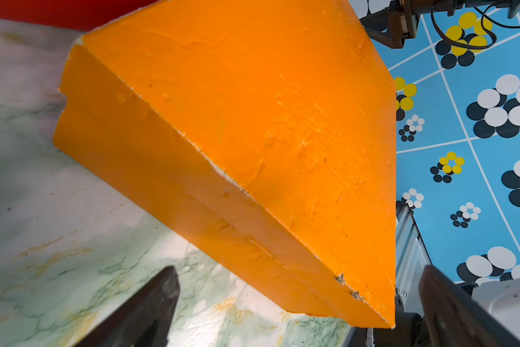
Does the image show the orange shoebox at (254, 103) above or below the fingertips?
above
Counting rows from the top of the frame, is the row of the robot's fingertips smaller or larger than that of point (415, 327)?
smaller
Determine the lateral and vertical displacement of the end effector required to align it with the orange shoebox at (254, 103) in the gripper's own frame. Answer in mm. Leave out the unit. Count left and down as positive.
+24, -39
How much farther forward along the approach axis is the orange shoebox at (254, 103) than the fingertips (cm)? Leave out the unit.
8.0
